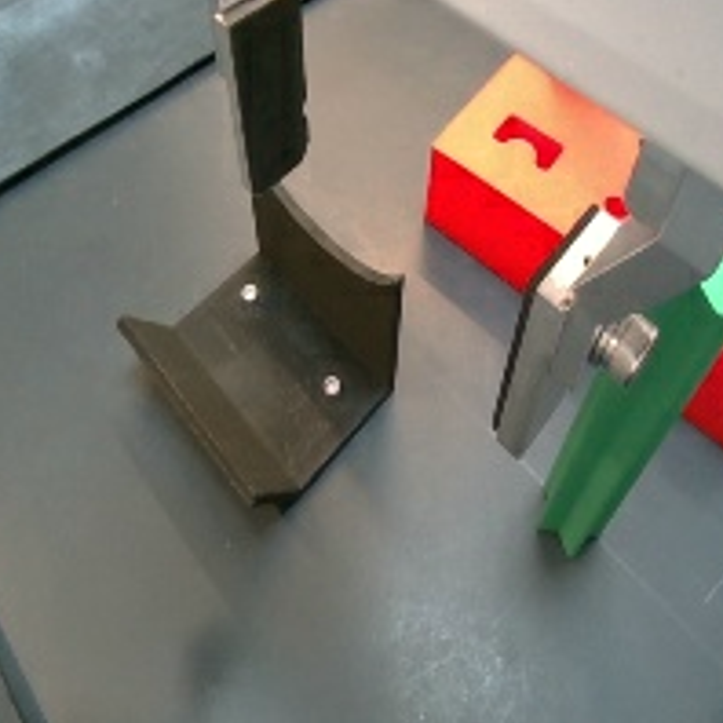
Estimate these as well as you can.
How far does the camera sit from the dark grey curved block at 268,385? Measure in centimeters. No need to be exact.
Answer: 34 cm
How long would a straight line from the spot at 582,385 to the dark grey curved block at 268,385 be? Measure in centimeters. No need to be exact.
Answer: 19 cm
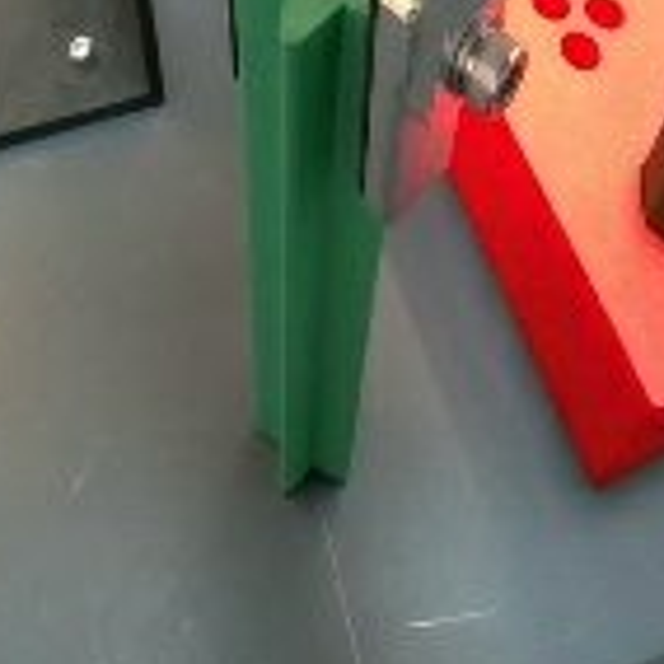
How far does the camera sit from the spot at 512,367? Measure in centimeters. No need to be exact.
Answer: 27 cm
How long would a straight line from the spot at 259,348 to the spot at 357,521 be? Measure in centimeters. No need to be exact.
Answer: 6 cm
